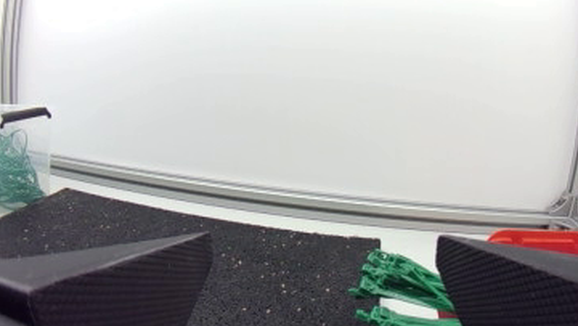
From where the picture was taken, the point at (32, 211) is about 20 inches away.
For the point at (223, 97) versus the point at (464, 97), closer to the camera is the point at (464, 97).
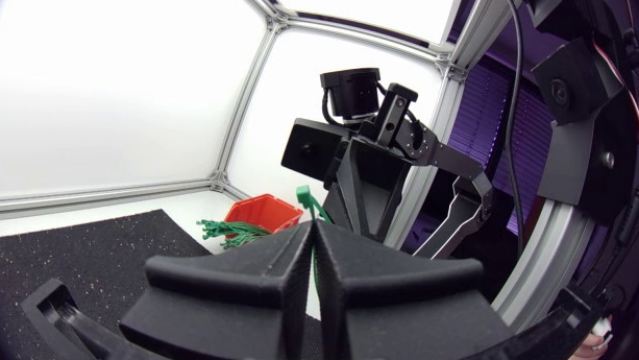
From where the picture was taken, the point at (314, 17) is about 32 inches away.
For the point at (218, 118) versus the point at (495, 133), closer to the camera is the point at (218, 118).
